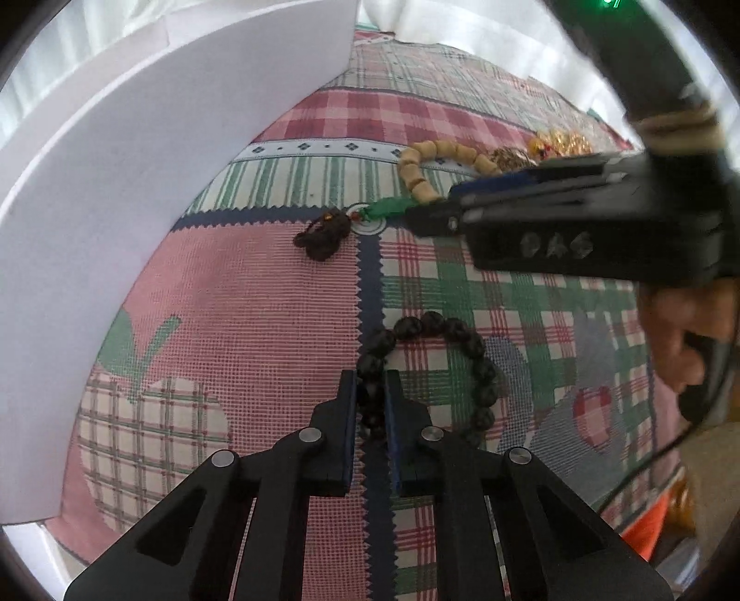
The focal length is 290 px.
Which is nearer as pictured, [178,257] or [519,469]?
[519,469]

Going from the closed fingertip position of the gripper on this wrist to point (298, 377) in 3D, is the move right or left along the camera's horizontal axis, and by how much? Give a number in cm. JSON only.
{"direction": "left", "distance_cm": 3.0}

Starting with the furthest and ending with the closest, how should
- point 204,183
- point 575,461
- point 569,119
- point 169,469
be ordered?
point 569,119
point 204,183
point 575,461
point 169,469

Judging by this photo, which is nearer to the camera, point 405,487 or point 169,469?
point 405,487

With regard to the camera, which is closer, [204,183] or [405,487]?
[405,487]

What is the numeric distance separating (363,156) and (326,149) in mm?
26

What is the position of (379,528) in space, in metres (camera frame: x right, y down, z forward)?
(0.005, 0.096, 0.096)

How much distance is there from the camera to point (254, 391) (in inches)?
4.51

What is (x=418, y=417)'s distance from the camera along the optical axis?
0.299 ft

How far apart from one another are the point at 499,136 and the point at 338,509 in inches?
12.15

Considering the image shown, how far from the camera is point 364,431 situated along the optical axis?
11.5cm

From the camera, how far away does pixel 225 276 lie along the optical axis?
5.17 inches

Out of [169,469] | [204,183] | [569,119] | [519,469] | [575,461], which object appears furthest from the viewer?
[569,119]

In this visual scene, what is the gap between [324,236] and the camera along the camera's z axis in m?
0.138

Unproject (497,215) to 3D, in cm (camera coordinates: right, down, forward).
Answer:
(3.3, -2.3, 6.6)

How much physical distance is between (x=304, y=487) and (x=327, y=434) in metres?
0.021

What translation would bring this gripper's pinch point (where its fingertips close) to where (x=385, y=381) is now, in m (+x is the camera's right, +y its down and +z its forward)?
(0.007, -0.004, -0.019)

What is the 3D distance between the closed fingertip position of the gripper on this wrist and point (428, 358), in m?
0.031

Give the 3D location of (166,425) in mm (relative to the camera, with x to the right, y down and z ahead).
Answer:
(-94, 56, 101)

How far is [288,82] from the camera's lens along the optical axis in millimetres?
164

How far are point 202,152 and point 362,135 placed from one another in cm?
11.3

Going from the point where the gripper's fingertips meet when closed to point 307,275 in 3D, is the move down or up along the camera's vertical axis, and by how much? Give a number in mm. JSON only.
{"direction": "up", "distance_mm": 50}

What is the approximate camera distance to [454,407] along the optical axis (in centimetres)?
12.5

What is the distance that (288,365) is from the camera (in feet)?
0.398

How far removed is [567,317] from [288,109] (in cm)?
25.9

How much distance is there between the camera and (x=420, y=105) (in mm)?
214

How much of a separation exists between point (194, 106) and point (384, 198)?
123 millimetres
